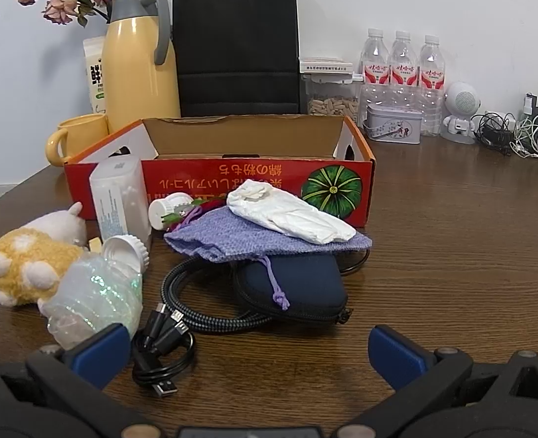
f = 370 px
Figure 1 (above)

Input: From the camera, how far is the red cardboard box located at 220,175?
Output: roughly 13.7 inches
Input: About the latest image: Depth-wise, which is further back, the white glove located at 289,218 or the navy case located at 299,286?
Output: the white glove
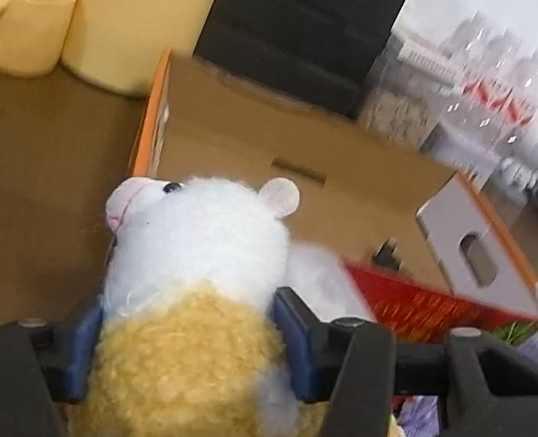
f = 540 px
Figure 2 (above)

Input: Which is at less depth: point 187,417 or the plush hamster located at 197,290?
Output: point 187,417
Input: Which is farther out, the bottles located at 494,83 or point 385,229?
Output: the bottles located at 494,83
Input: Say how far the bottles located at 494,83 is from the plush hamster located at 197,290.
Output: roughly 29.6 inches
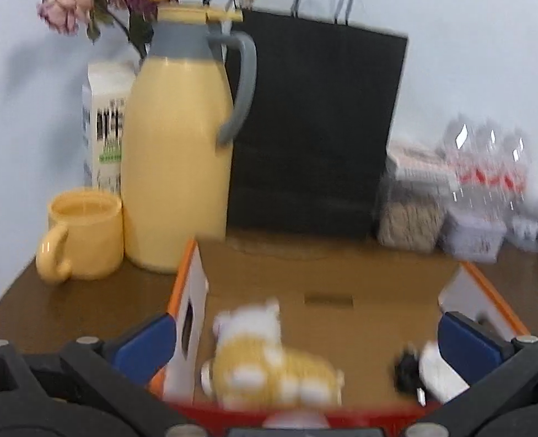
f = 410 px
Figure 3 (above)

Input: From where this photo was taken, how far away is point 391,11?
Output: roughly 23.7 inches
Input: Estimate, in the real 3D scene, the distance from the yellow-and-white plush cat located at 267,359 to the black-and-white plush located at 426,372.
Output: roughly 6.0 inches
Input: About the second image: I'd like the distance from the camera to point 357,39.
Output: roughly 24.6 inches
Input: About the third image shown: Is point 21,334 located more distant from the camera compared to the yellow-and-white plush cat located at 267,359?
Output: yes
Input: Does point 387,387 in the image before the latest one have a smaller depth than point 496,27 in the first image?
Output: yes
